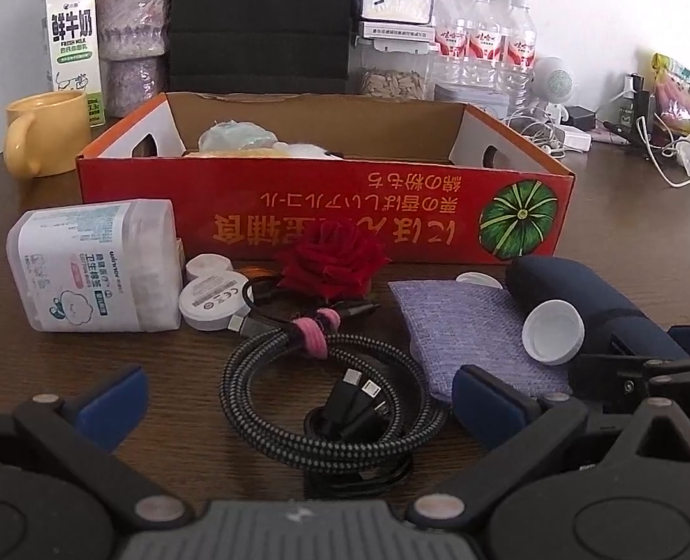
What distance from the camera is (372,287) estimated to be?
0.951ft

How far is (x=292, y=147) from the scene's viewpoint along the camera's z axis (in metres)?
0.36

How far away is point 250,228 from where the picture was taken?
28.9 centimetres

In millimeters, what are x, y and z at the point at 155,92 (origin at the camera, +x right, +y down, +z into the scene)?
(-278, -278, 629)

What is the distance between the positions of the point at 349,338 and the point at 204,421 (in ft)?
0.25

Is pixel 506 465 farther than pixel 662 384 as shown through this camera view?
No

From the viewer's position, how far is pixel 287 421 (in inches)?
7.75

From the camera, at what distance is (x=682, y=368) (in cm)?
14.3

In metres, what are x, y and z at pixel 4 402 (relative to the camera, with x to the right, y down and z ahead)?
(-0.159, 0.061, 0.179)

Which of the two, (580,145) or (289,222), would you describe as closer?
(289,222)

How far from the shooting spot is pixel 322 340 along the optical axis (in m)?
0.22

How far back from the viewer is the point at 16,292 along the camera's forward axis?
25.1cm

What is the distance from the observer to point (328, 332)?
0.23 metres

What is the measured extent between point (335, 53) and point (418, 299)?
0.49 metres

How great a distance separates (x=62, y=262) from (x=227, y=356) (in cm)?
9.3

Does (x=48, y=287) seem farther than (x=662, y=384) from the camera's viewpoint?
Yes

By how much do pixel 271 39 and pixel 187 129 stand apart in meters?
0.23
